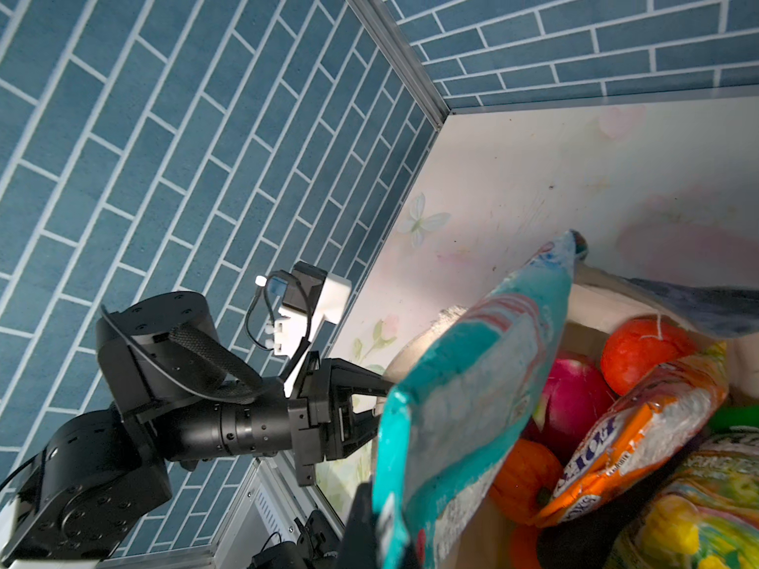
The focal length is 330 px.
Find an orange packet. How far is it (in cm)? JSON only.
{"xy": [657, 417], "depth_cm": 19.0}
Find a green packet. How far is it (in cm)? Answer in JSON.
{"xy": [743, 509], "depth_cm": 17.3}
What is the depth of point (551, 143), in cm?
51.3
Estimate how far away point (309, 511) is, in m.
0.586
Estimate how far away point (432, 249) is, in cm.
59.7
